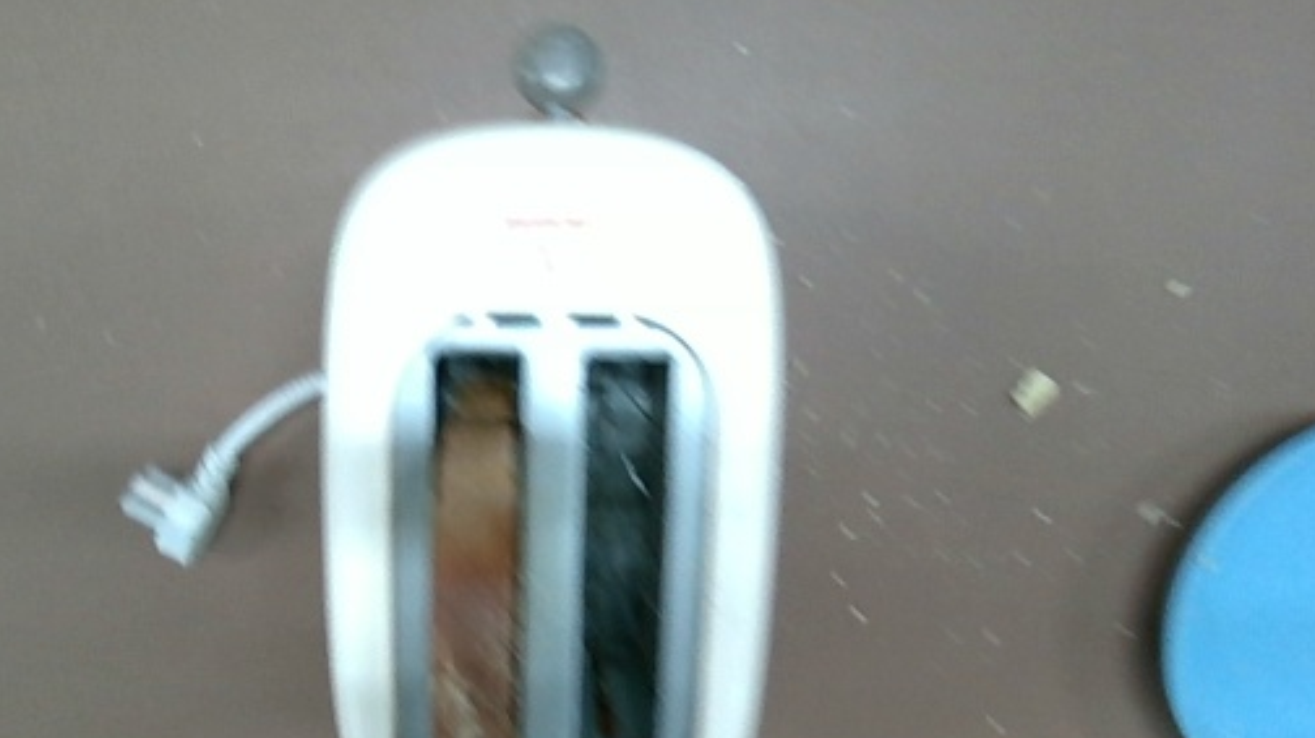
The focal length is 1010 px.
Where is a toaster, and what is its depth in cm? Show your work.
Position in the image: (551, 241)
Opposite edges: (328, 674), (781, 313)
Apparent size = sqrt((781 - 328)^2 + (674 - 313)^2) = 579 px
Physical size: about 16.5 cm
Depth = focal length * physical size / apparent size = 1010 * 16.5 / 579 = 28.8 cm
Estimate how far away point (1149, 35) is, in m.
0.412
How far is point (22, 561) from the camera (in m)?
0.446
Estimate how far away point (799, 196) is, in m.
0.423
